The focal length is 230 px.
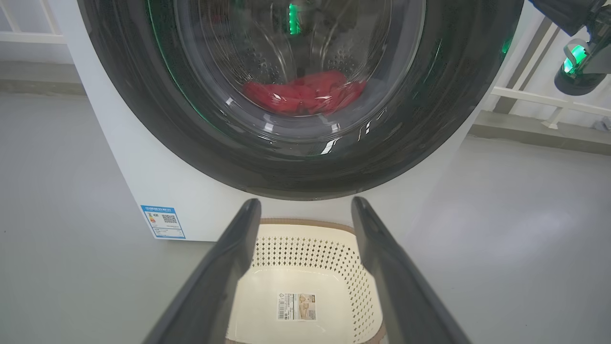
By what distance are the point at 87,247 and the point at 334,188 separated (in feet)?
1.980

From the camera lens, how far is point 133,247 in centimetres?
56.5

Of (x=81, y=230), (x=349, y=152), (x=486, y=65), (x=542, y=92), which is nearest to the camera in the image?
(x=486, y=65)

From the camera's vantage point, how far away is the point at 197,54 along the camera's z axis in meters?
0.357

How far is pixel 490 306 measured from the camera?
572 millimetres

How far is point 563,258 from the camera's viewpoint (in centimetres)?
72.7

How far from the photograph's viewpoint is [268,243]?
55.4cm

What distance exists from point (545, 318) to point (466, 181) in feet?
1.887

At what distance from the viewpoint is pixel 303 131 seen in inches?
16.62

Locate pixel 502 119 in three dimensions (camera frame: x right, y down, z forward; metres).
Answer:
(1.247, -0.404, 1.442)

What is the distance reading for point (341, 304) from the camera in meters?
0.497

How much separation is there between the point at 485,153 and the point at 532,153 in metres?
0.394

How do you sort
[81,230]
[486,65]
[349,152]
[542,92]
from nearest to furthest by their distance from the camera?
[486,65] → [349,152] → [81,230] → [542,92]

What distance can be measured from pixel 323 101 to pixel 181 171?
1.034 feet

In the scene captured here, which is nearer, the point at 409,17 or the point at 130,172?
the point at 409,17

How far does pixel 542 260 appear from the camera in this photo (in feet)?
2.333

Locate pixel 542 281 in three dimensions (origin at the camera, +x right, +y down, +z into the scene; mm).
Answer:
(689, 287, 647)

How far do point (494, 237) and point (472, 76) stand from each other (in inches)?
27.66

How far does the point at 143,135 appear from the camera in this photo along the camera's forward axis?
1.387 feet

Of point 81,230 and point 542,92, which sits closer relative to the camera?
point 81,230

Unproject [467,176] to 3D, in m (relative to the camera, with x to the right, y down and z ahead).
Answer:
(0.729, -0.030, 1.039)

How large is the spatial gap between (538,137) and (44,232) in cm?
226.0

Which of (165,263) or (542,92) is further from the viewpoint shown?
(542,92)
